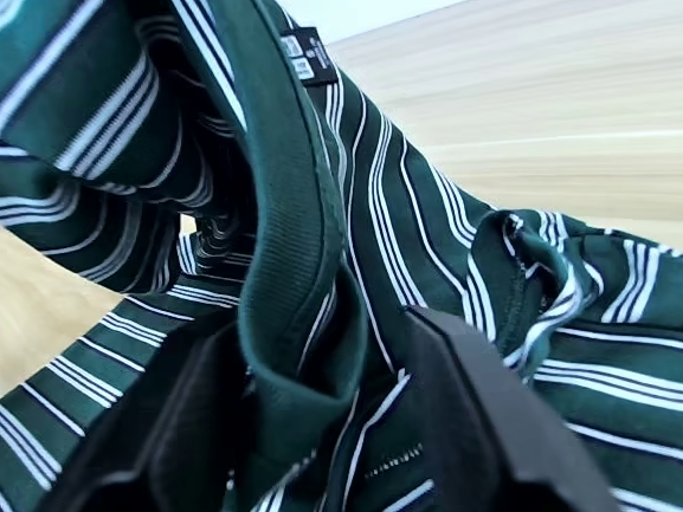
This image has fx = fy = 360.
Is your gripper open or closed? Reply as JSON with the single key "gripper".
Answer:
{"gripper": "open"}
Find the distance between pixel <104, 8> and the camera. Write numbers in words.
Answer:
Eight centimetres
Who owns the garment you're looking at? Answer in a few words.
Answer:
I can't tell from the photo.
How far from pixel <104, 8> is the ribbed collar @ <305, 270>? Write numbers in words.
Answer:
Eight centimetres
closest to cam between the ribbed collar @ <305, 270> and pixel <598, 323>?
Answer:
The ribbed collar @ <305, 270>
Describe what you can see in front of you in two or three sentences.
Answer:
A dark green garment with white stripes lies crumpled on a pale, wood-grained surface. A plain green ribbed band runs through the middle of it, and a small black label is visible near the top. My two dark gripper fingers reach in from the bottom of the view, blurred because they are close to the camera.
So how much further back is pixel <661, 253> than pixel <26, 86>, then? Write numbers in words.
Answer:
Five centimetres
